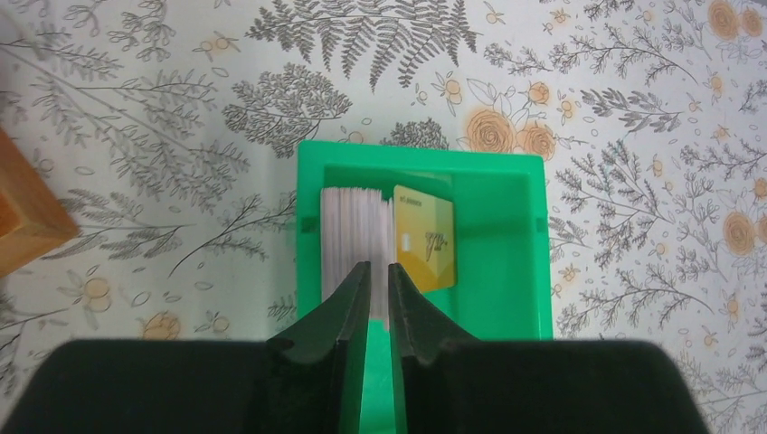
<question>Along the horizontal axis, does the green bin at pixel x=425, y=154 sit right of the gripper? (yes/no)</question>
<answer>Yes.</answer>
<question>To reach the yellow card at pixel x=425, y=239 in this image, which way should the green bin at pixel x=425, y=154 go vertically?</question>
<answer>Down.</answer>
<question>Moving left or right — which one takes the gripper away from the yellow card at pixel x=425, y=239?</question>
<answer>Left.</answer>
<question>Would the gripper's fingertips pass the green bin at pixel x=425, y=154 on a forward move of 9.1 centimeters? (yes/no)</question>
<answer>Yes.</answer>
